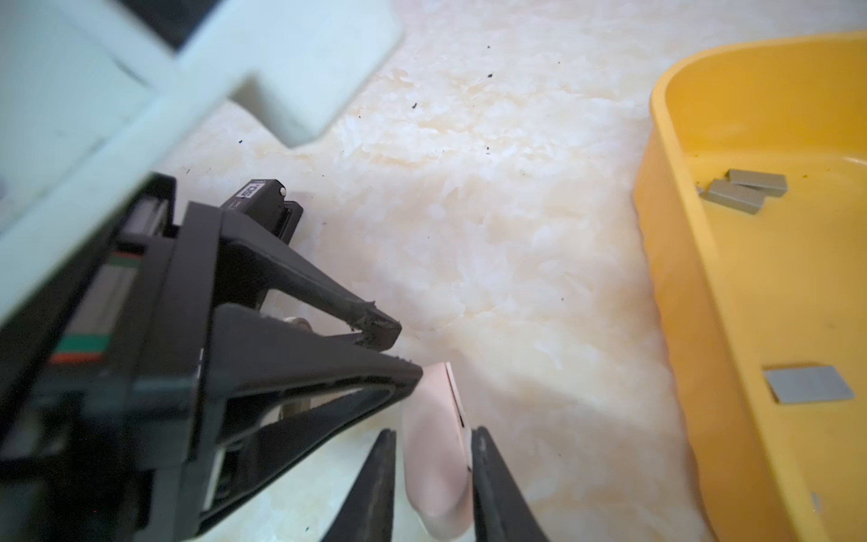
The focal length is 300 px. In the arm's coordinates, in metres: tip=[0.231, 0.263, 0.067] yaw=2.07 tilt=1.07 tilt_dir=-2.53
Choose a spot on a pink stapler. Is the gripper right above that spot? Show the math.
Pink stapler: at (436, 473)
Where the gripper would land: (435, 449)
Gap right in the image ≈ 0.001 m
Gap up in the image ≈ -0.007 m
Image right, in the arm's axes = (cos(yaw), sin(yaw)) = (cos(2.07), sin(2.07)) = (-0.479, 0.878)
Image up, in the arm's axes = (-sin(yaw), cos(yaw)) = (-0.878, -0.479)
Move = gap right × image right + gap up × image up = 0.001 × (-0.479, 0.878) + (-0.007) × (-0.878, -0.479) = (0.006, 0.004) m
Target = tip + move = (0.231, 0.263) + (0.006, 0.004) = (0.237, 0.267) m
Distance to move = √(0.006² + 0.004²) = 0.007 m
Lined up (within 0.02 m)? 0.007 < 0.02, so yes
